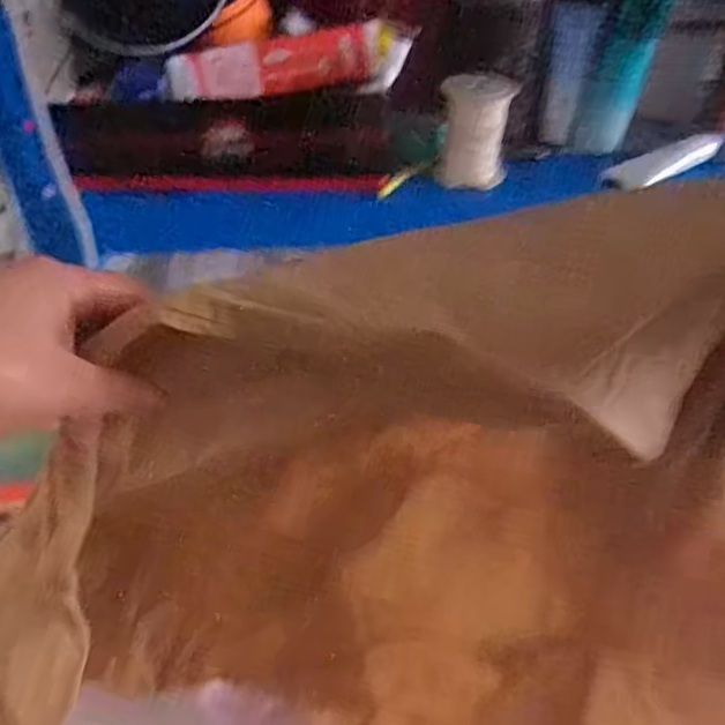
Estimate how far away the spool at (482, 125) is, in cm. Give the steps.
Endpoints: (477, 72), (477, 190)
True span: about 11.0 cm
Span in the image = 190 - 72 = 118 px
Focal length: about 700 px
Distance from the camera = focal length * true span / span in the image = 700 * 11.0 / 118 = 65.3 cm
